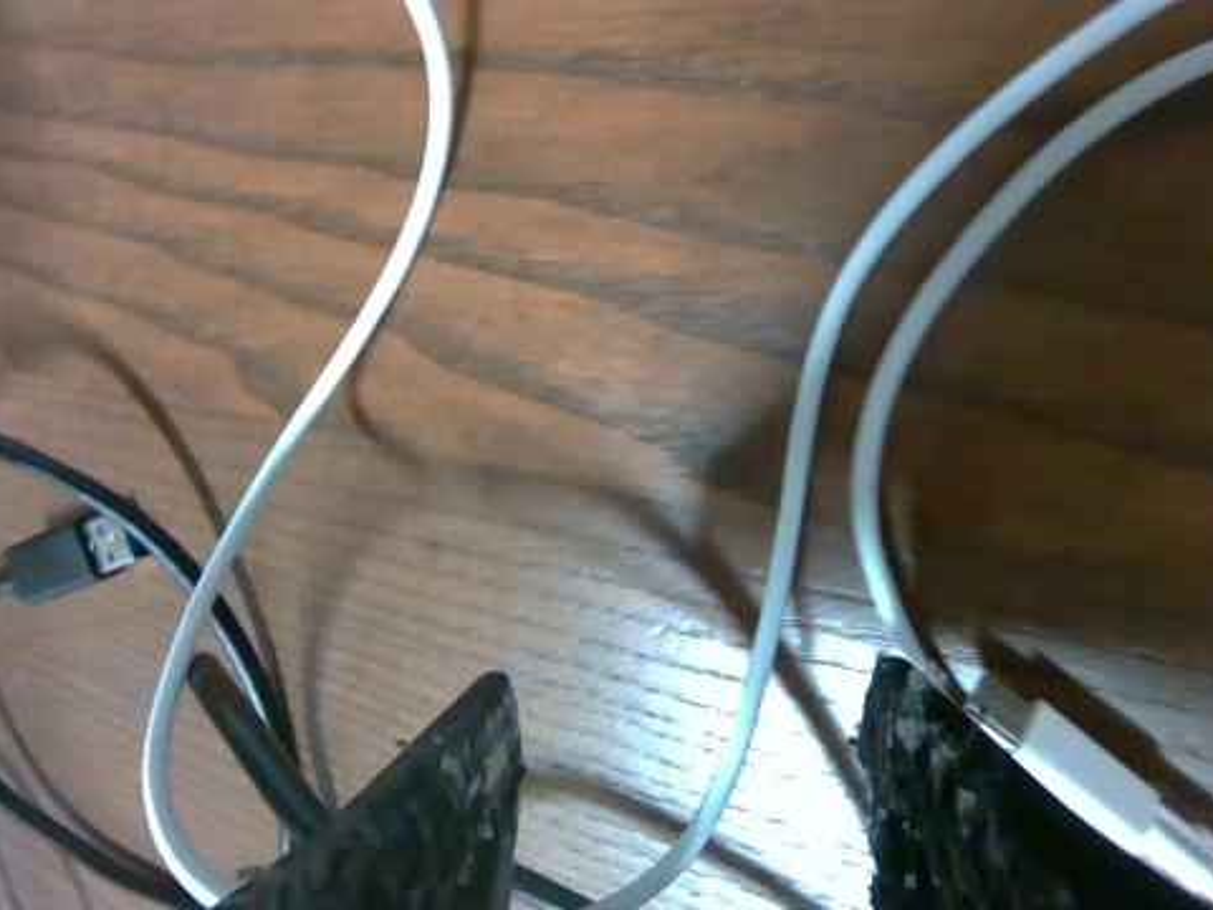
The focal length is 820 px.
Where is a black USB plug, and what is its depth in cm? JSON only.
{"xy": [82, 552], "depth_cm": 18.6}
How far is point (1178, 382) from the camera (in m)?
0.091
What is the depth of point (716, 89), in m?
0.107
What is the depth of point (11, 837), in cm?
23.4
